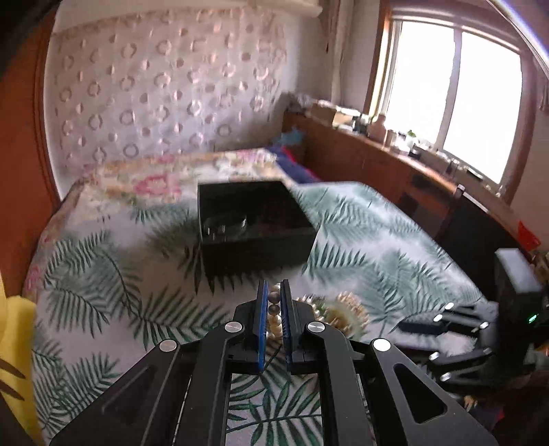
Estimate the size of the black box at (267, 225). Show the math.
Real span ≈ 13.4 cm
Opposite edges: (200, 230), (310, 223)
Apparent span = √((310 - 200)² + (230 - 223)²) = 110 px
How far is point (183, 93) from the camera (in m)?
1.443
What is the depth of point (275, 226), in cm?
29.5
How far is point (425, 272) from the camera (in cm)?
27.9
